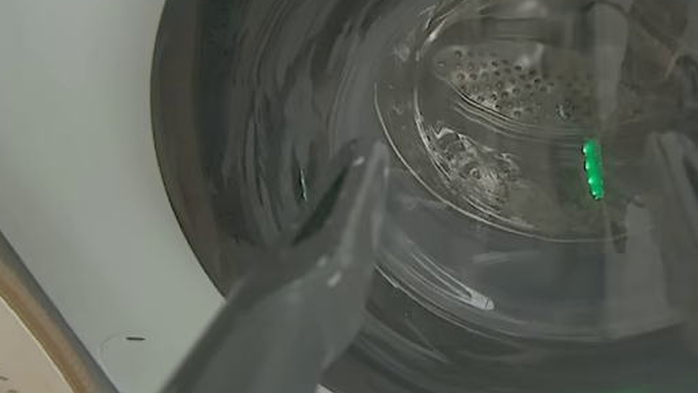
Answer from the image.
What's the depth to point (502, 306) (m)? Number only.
0.518
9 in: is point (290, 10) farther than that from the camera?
yes
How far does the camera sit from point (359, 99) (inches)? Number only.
17.6
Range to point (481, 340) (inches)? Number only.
20.2
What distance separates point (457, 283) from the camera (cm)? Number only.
52.2
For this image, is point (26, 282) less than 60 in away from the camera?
yes
